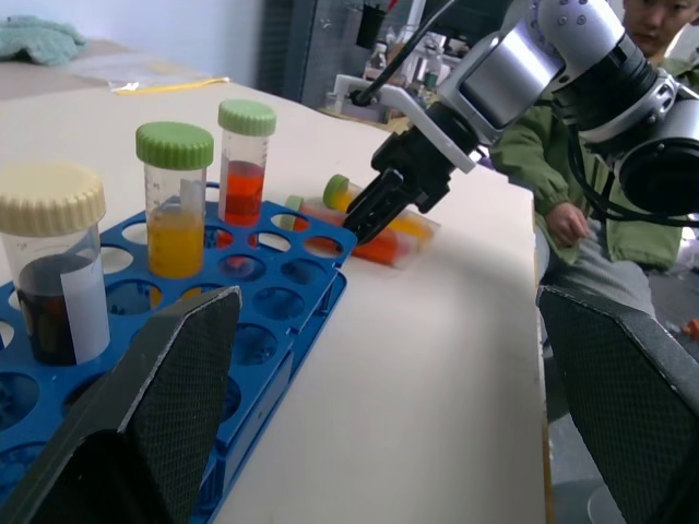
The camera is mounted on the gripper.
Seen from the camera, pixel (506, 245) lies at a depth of 464 mm.
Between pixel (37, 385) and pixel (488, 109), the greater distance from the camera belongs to pixel (488, 109).
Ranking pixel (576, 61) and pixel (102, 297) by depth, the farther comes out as pixel (576, 61).
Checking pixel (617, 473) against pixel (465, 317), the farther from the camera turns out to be pixel (465, 317).
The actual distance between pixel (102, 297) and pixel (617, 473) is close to 172 mm.
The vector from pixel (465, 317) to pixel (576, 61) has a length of 196 mm.
